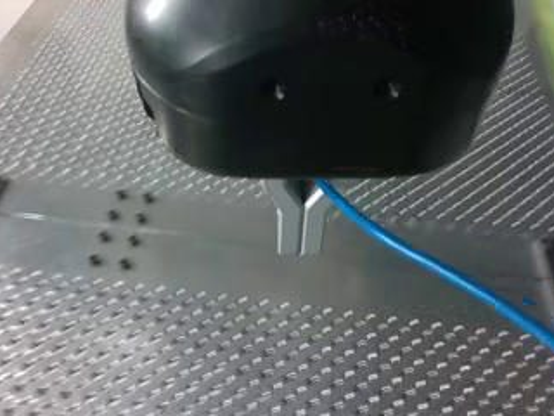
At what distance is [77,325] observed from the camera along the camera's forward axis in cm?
46.5

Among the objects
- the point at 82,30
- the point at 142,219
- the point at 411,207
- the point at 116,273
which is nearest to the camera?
the point at 116,273

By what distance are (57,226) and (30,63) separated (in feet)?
1.018

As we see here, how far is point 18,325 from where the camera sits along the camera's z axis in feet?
1.514

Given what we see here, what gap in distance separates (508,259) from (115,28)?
2.074 ft

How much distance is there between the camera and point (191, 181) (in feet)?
1.951

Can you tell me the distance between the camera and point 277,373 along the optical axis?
17.58 inches

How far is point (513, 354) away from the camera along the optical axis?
1.553ft

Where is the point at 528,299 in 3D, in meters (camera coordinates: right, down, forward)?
(0.243, 0.088, 0.517)

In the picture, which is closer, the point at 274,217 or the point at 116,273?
the point at 116,273

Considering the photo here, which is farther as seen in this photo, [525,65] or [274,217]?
[525,65]

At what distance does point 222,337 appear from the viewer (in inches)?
18.36

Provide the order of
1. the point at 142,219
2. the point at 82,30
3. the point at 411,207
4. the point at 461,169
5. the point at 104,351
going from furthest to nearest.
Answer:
the point at 82,30 → the point at 461,169 → the point at 411,207 → the point at 142,219 → the point at 104,351

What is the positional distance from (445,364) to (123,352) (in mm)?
281

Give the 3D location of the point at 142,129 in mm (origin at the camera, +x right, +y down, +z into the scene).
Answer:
(-166, -98, 650)

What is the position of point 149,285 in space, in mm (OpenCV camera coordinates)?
(-122, 74, 498)

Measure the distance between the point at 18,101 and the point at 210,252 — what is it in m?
0.350

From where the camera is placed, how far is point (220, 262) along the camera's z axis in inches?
20.53

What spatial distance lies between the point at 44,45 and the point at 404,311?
0.619 m

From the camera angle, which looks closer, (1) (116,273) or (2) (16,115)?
(1) (116,273)

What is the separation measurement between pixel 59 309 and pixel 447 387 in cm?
35.0

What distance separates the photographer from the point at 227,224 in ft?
1.819

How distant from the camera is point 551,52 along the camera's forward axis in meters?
0.824
